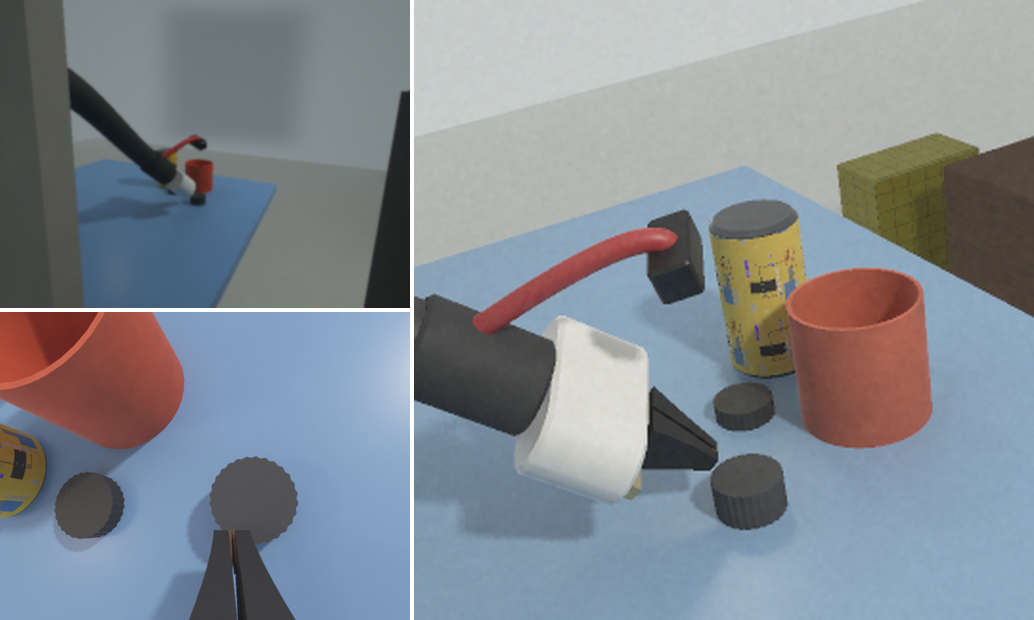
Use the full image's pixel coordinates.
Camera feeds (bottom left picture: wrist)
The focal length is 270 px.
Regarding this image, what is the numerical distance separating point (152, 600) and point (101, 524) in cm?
5.6

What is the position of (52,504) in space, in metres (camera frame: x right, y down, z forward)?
(-0.111, 0.028, 0.198)

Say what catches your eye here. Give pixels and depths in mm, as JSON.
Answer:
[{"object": "mug", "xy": [95, 376], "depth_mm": 119}, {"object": "cap", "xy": [254, 499], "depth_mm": 141}]

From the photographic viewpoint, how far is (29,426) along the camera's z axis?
21.8 cm

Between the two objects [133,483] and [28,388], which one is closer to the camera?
[28,388]

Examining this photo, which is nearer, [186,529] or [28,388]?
[28,388]

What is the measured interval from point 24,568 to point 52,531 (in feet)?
0.106

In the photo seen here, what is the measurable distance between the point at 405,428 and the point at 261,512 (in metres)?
0.097

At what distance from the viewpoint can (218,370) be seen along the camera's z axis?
189 mm

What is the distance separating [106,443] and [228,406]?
0.277 feet

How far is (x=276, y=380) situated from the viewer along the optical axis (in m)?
0.178

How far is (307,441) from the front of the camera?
0.165 metres

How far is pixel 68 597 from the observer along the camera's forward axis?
0.180m

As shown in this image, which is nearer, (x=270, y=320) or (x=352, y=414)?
(x=352, y=414)

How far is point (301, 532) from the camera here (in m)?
0.155

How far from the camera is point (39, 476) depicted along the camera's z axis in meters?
0.194

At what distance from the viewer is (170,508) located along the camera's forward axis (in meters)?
0.176

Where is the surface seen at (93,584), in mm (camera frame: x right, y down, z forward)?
(-73, 77, 177)
